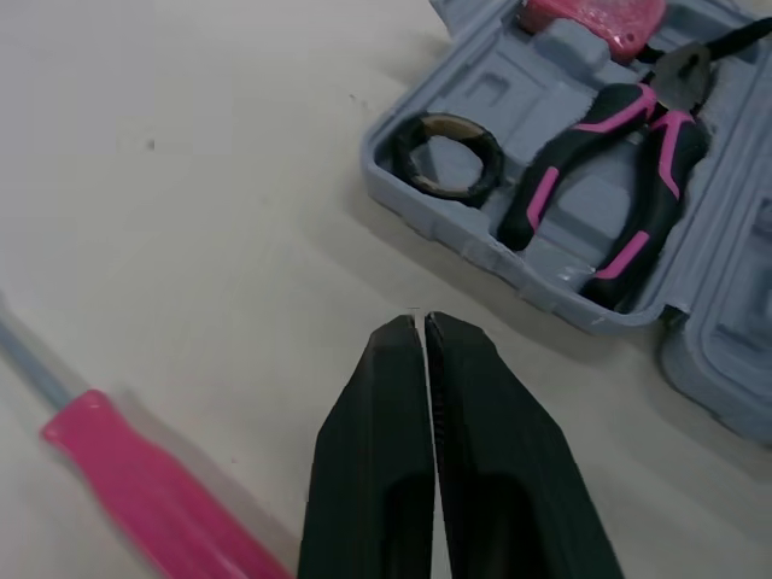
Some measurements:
- the dark tape roll physical width: 1.7 inches.
- the dark tape roll distance to camera: 7.1 inches.
